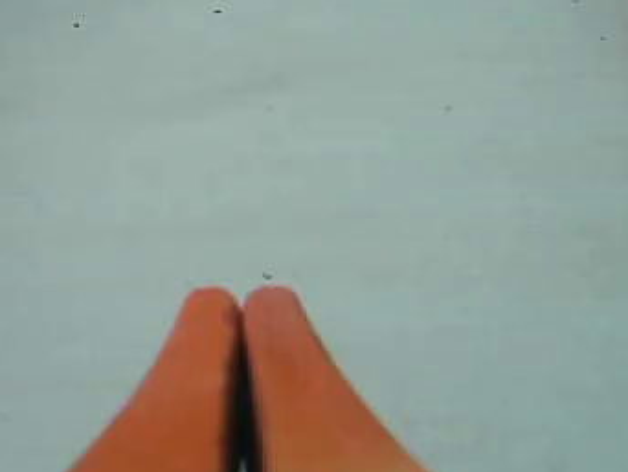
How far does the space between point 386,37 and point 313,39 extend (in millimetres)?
44

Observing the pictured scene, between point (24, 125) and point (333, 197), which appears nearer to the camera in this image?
point (333, 197)

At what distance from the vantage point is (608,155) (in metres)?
0.44

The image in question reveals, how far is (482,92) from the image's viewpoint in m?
0.49

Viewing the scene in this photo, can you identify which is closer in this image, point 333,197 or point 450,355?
point 450,355

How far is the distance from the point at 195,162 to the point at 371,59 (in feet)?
0.44

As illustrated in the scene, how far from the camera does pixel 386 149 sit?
1.474 feet

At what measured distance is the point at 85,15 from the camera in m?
0.57

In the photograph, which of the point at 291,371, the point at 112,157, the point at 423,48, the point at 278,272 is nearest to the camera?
the point at 291,371

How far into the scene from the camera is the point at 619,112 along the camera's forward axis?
46.8cm

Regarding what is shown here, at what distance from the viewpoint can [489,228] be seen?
40.3 centimetres

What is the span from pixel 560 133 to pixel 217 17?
0.23 metres

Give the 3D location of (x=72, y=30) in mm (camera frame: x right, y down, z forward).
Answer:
(-154, -130, 557)

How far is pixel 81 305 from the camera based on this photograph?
0.37m

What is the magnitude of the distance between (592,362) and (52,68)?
1.107 ft

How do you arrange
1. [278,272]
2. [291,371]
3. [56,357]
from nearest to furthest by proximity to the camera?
1. [291,371]
2. [56,357]
3. [278,272]

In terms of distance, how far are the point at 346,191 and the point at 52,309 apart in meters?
0.14

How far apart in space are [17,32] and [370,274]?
311 mm

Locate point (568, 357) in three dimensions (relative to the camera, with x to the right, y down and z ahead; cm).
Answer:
(9.1, 4.3, 34.9)

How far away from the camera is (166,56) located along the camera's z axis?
52.8 centimetres

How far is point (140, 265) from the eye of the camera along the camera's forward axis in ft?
1.27

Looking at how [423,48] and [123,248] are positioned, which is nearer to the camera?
[123,248]

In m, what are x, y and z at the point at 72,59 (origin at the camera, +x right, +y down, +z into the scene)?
(-0.145, -0.105, 0.527)
